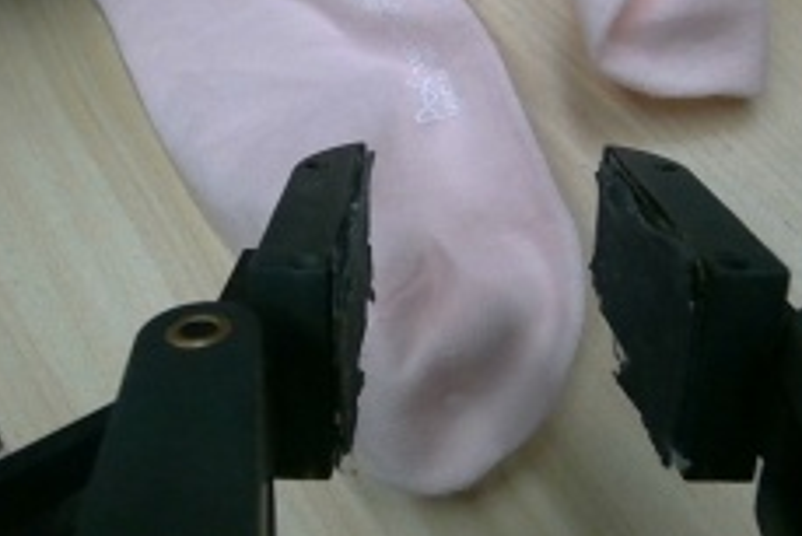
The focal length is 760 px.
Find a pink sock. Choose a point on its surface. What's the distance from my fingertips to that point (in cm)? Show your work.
Where the fingertips would meet: pixel (479, 205), depth ≈ 11.2 cm
Pink sock: pixel (302, 43), depth ≈ 17.6 cm
Ahead = object depth − fingertip depth = 17.6 − 11.2 = 6.4 cm
Right of the fingertips ≈ -3.6 cm
Down from the fingertips ≈ -3.3 cm
Straight-line distance = √(ahead² + right² + down²) = √(6.4² + (-3.6)² + (-3.3)²) = 8.1 cm
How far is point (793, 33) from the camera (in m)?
0.161
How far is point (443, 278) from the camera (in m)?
0.144
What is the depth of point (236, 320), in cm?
7.1
